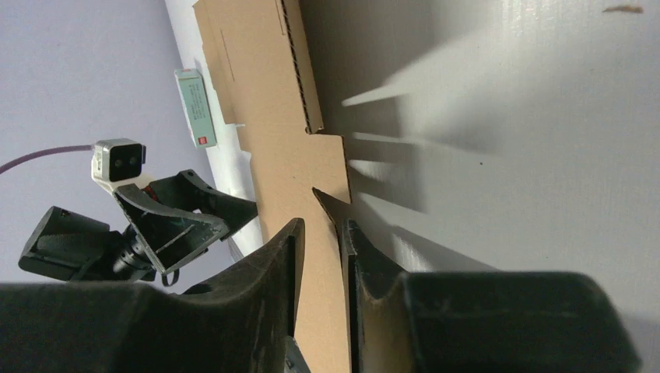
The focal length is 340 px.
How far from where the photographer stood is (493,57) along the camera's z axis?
0.083 meters

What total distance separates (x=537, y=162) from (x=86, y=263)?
443 mm

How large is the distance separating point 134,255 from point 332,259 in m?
0.290

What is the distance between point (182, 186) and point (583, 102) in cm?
41.3

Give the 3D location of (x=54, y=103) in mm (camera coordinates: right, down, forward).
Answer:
(-530, -153, 627)

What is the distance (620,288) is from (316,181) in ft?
0.452

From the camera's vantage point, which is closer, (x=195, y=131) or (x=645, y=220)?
(x=645, y=220)

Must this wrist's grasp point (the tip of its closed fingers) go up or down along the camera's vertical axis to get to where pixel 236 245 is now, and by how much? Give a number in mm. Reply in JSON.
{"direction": "down", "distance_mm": 102}

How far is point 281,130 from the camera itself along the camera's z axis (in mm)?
216

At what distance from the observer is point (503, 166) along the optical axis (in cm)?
8.9

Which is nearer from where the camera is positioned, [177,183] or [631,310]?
[631,310]

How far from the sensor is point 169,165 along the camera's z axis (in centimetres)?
74.0

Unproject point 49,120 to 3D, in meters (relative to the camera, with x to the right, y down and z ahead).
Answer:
(-0.540, -0.121, 0.628)

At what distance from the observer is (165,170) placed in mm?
738

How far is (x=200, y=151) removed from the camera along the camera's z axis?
0.765m

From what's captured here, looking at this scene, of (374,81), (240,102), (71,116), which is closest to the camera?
(374,81)

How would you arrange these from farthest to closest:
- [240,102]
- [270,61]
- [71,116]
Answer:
[71,116], [240,102], [270,61]

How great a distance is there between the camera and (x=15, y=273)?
2.123 feet

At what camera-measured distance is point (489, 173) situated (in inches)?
3.71

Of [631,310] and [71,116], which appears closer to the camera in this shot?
[631,310]

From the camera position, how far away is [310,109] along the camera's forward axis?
16.1 centimetres

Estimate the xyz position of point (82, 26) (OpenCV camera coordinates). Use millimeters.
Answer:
(-474, -296, 624)

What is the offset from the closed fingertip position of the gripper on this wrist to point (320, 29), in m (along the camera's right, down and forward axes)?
(-0.002, -0.090, 0.004)

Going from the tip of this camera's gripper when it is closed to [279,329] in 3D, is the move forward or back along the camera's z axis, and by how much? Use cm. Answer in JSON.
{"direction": "back", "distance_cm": 5.1}

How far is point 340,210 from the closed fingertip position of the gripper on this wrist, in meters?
0.042

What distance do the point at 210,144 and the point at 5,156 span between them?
410 millimetres

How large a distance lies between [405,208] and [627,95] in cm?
8.2
